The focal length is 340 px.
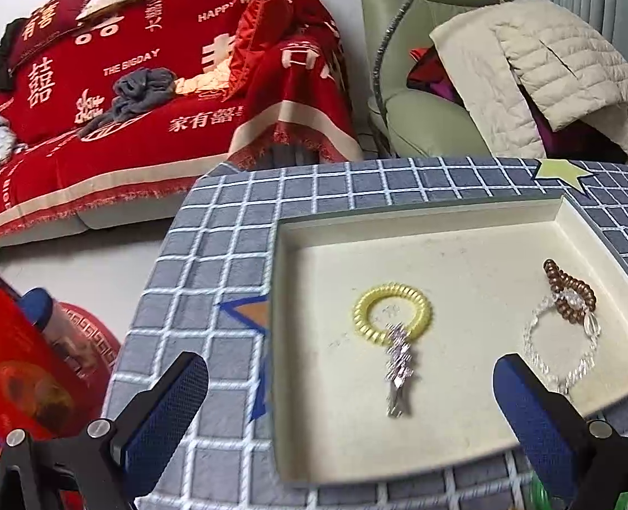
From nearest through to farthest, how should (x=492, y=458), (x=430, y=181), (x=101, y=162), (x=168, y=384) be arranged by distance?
1. (x=168, y=384)
2. (x=492, y=458)
3. (x=430, y=181)
4. (x=101, y=162)

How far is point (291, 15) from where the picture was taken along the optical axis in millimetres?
994

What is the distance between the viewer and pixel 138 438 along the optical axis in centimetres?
6.5

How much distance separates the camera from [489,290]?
0.816ft

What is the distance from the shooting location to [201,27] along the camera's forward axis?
118.3 cm

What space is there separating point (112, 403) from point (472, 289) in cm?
29.4

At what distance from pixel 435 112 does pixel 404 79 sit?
33.1cm

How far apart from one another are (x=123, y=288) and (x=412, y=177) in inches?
43.07

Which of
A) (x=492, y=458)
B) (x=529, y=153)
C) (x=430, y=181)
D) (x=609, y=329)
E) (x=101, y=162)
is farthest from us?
(x=101, y=162)

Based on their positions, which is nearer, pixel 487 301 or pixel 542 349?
pixel 542 349

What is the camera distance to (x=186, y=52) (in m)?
1.223

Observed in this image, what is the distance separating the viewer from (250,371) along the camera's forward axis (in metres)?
0.228

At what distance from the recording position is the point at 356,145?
861 mm

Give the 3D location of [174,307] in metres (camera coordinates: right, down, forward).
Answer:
(-0.119, 0.044, 0.274)

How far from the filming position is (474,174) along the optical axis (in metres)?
0.380

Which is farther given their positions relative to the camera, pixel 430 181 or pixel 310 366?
pixel 430 181

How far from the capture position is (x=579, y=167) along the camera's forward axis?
1.242 ft

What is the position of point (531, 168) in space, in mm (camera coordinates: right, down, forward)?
(285, -117, 380)

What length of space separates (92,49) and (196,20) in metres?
0.573

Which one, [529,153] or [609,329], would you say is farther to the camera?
[529,153]

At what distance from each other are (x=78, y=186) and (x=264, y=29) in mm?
802

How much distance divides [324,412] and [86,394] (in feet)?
1.445

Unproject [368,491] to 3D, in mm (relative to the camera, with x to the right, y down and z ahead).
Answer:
(27, 133, 159)
